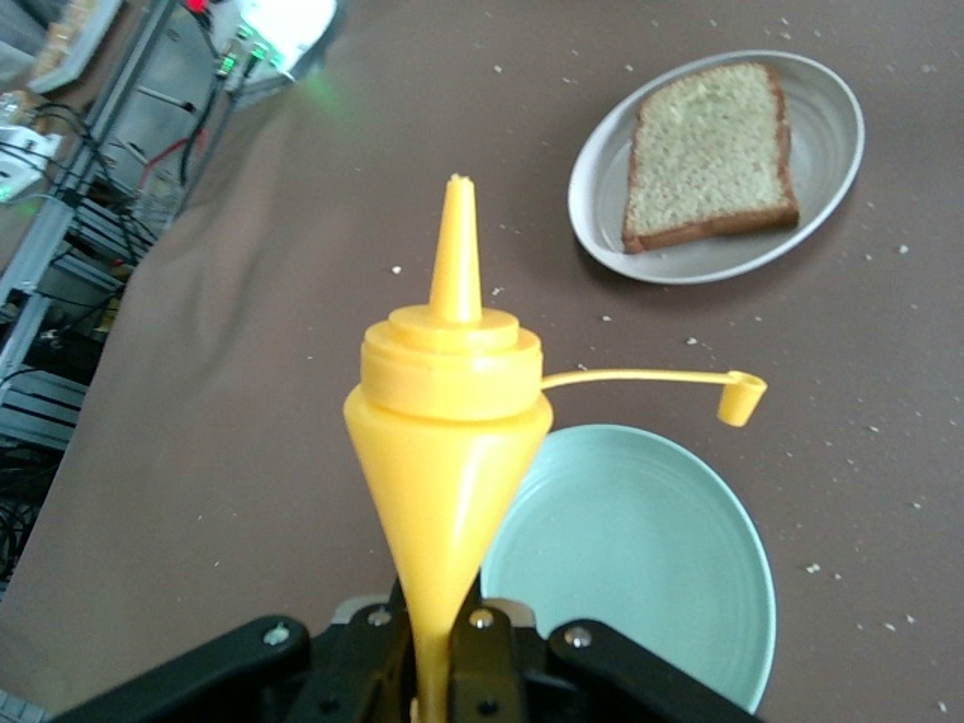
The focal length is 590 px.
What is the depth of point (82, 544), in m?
0.646
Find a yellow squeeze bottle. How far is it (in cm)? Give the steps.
Location: (446, 413)
Endpoints: (346, 415), (521, 478)
Size in pixels = √((521 − 346)² + (478 − 415)²) = 186 px
True size ≈ 3.8 cm
Distance from the camera = focal length × true size ÷ size in pixels = 590 × 3.8 ÷ 186 = 12.1 cm
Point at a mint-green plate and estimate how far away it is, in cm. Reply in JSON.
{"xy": [624, 533], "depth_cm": 35.2}
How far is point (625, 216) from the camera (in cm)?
43.0
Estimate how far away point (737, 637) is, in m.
0.297
